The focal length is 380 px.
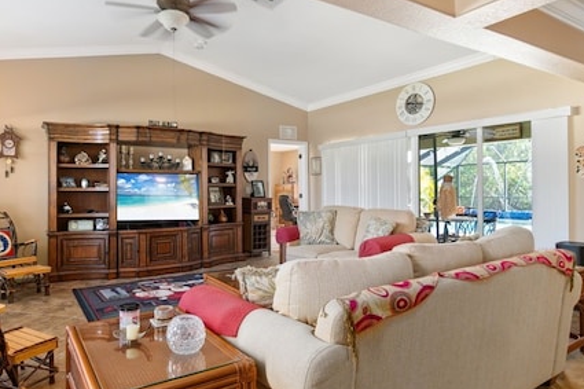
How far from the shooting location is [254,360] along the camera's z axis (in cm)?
141

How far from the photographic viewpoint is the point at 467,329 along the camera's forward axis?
1.89m

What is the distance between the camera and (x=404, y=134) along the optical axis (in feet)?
19.7

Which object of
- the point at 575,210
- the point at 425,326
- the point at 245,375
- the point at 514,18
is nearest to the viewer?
the point at 245,375

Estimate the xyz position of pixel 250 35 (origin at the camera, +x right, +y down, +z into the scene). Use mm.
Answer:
(-594, -2185, 5131)

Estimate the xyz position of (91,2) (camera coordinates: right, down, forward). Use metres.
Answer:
(-2.24, -2.15, 3.92)

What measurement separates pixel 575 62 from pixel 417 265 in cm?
247

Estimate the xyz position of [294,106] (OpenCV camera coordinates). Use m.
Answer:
(0.00, -1.73, 7.50)

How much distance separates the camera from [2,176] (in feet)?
15.4

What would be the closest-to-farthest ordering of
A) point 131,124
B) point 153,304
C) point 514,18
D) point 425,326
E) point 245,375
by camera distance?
point 245,375 → point 425,326 → point 514,18 → point 153,304 → point 131,124

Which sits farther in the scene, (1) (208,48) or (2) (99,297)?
(1) (208,48)

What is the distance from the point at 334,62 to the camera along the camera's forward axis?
5.76m

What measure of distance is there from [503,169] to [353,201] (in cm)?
235

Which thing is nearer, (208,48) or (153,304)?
(153,304)

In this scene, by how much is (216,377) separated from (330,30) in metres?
4.55

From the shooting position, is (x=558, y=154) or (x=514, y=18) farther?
(x=558, y=154)

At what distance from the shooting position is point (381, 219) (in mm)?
4524

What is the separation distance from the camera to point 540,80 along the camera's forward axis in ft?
15.5

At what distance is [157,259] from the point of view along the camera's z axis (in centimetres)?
526

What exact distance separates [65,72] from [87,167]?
1.44m

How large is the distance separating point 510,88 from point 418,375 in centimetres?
440

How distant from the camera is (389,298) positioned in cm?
150

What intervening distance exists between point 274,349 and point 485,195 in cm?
472
